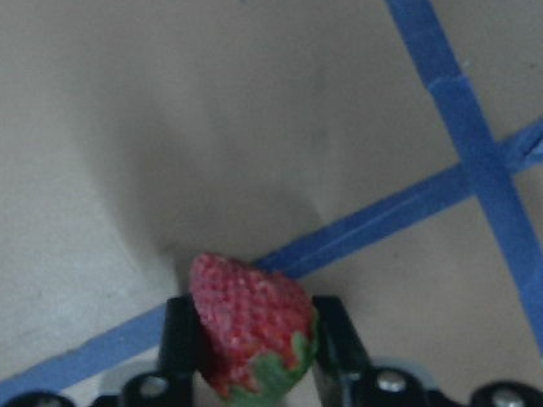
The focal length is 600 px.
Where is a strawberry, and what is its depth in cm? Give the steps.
Pixel: (256, 313)
Endpoints: (204, 333), (316, 333)
Span in the image = 316 - 204 = 112 px
True span ≈ 2.5 cm
Distance = focal length * true span / span in the image = 600 * 2.5 / 112 = 13.4 cm
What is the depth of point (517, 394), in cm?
10.4
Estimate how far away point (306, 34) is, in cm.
15.0
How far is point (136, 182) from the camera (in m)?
0.155
